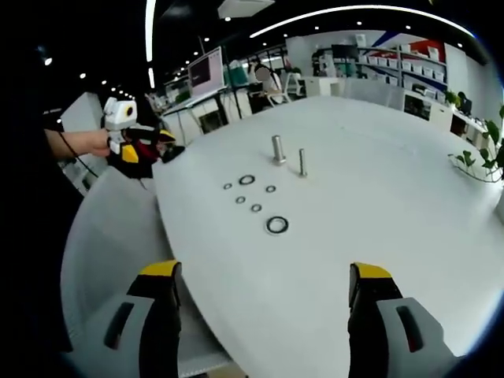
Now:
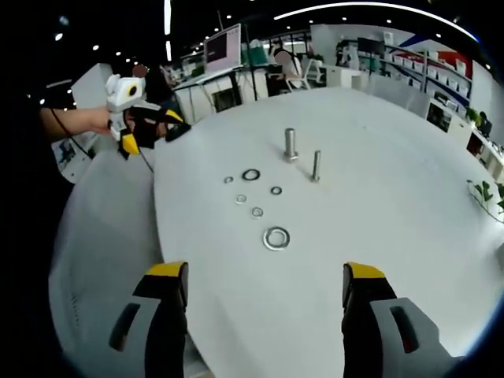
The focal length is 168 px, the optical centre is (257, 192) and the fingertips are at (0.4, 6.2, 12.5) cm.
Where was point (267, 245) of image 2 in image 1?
[268, 231]
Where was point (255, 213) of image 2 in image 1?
[255, 209]
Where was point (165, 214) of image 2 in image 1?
[173, 223]
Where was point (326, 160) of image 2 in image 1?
[311, 159]
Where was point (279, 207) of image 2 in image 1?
[275, 201]
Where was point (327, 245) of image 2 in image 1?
[322, 226]
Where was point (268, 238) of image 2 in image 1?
[269, 226]
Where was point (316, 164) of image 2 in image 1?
[302, 161]
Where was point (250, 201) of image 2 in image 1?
[249, 201]
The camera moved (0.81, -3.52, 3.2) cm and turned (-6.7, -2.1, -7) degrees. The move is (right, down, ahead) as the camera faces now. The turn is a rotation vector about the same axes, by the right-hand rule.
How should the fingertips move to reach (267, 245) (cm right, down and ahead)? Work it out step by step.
In image 1: (268, 231)
Lens distortion: small
With the camera's turn undone = (268, 231) rotated by (6.7, 2.1, 7) degrees = (270, 212)
Shift in y = 212 - 245 = -33 px
Pixels from centre = 212 - 192 = 20 px
Depth = (focal length · move down - pixels from centre · move ahead) / shift = (168 · (-3.52) - 20 · 3.2) / (-33) = (-591.36 - 64) / (-33) = -655.36 / (-33) = 19.9 cm
Right of the camera ≈ 1.2 cm
Down from the camera ≈ 6.4 cm
Offset = (right, down, depth) - fingertips = (1.2, 6.4, 19.9) - (0.4, 6.2, 12.5) = (0.8, 0.2, 7.4) cm
Would closing now pinch that exact spot? no
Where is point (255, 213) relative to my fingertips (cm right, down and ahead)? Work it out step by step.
In image 1: (255, 209)
Lens distortion: small
With the camera's turn undone = (255, 209) rotated by (6.7, 2.1, 7) degrees = (260, 189)
Shift in y = 189 - 213 = -24 px
Pixels from centre = 189 - 192 = -3 px
Depth = (focal length · move down - pixels from centre · move ahead) / shift = (168 · (-3.52) - (-3) · 3.2) / (-24) = (-591.36 - (-9.6)) / (-24) = -581.76 / (-24) = 24.2 cm
Right of the camera = (x - centre x) · depth / focal length = (255 - 257) · 24.2 / 168 = -0.3 cm
Down from the camera = (y - centre y) · depth / focal length = (213 - 192) · 24.2 / 168 = 3.0 cm
Offset = (right, down, depth) - fingertips = (-0.3, 3.0, 24.2) - (0.4, 6.2, 12.5) = (-0.7, -3.2, 11.7) cm
Would closing now pinch that exact spot? no
